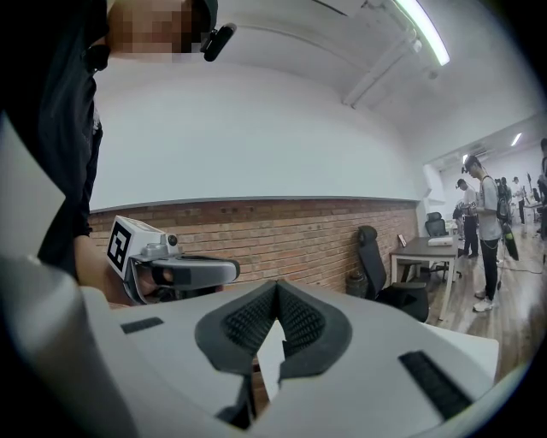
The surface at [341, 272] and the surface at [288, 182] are 0.906 m apart.
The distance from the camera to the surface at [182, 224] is 0.742 m.
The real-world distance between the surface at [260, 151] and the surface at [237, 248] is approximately 0.673 m.
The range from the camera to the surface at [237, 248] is 0.828 m.
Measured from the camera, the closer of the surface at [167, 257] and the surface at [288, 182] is the surface at [167, 257].
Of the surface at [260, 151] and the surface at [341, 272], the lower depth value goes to the surface at [260, 151].
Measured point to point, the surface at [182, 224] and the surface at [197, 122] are 0.721 m apart.
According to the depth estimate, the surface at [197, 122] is 0.707 m from the camera.
